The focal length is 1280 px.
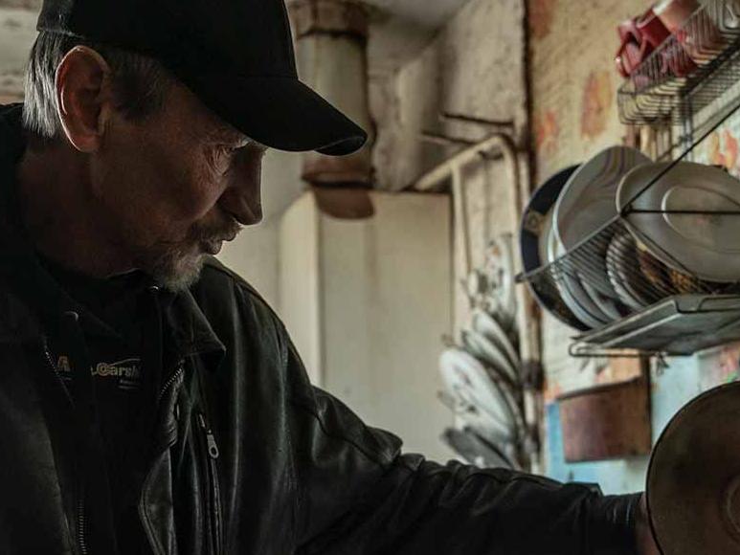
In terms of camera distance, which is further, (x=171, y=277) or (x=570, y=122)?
(x=570, y=122)

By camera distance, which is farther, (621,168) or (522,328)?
(522,328)

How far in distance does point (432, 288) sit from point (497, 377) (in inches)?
19.4

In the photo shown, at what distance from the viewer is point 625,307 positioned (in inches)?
77.9

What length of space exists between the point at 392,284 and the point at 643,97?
1.23 m

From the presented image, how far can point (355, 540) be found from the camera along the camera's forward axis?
140cm

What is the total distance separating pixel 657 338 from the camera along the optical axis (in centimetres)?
196

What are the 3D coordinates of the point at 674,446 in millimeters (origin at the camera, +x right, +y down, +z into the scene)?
(295, 164, 1233)

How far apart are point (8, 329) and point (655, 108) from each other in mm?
1334

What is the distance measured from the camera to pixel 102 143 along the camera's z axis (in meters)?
1.21

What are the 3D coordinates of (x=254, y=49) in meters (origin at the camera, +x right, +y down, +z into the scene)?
(-0.11, -0.21, 1.17)

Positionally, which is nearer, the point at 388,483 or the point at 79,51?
the point at 79,51

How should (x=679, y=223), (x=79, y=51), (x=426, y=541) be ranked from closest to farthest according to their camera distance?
(x=79, y=51), (x=426, y=541), (x=679, y=223)

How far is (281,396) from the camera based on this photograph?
1.38 metres

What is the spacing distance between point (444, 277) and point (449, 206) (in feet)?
0.61

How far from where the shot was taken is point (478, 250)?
3159 millimetres

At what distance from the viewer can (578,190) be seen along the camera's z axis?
6.73 feet

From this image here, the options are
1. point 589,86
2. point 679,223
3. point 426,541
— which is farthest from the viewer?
point 589,86

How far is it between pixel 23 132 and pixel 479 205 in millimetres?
1979

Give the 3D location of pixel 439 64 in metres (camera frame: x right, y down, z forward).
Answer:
(0.19, -0.58, 3.46)

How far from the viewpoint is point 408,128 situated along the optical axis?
11.9 feet

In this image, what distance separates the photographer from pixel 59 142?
1.24 m

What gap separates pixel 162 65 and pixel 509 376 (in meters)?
1.80
